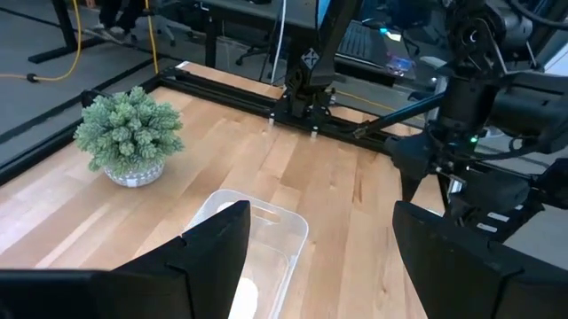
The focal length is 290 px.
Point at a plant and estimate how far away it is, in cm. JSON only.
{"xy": [125, 134], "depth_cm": 39.9}
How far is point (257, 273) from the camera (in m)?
0.402
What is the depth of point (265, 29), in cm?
98.8
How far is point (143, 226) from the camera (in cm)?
42.7
